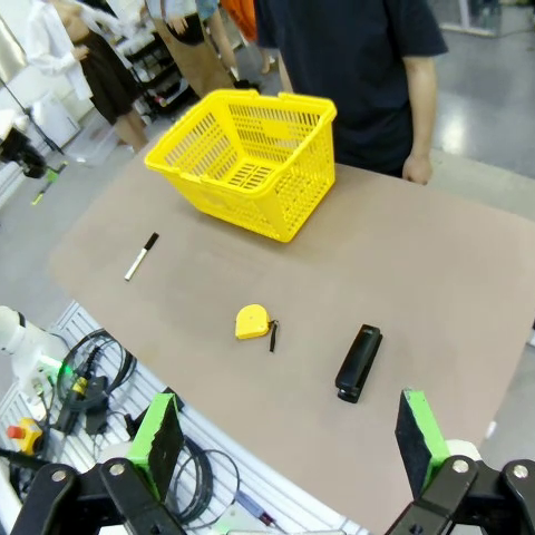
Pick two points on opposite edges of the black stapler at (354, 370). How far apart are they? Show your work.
Actual size: about 11.9 cm
Edge pixels: (343, 399), (371, 327)
Size in the image = sqrt((371 - 343)^2 + (399 - 327)^2) = 77 px
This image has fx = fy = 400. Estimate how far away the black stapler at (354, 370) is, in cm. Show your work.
Distance from the camera = focal length * actual size / size in the image = 400 * 11.9 / 77 = 61.8 cm
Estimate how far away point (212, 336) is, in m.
0.742
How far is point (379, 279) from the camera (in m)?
0.696
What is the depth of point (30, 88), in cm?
353.9
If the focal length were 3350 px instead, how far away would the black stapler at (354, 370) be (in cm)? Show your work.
Distance from the camera = focal length * actual size / size in the image = 3350 * 11.9 / 77 = 517.7 cm
